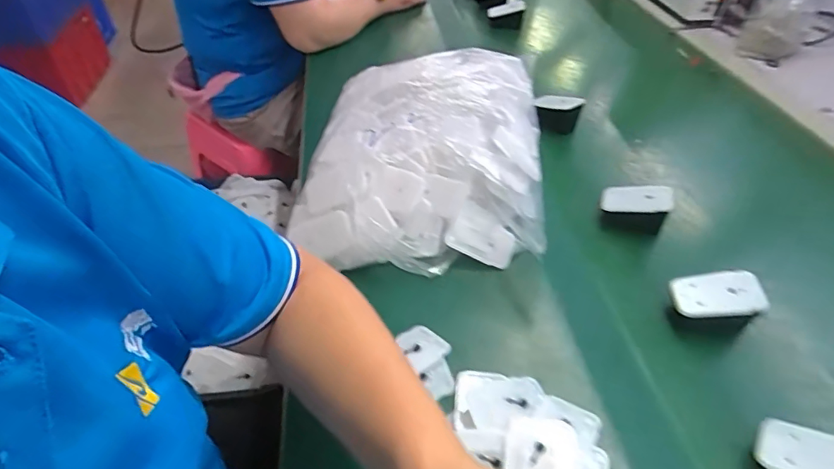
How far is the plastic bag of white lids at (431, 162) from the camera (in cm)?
55.0
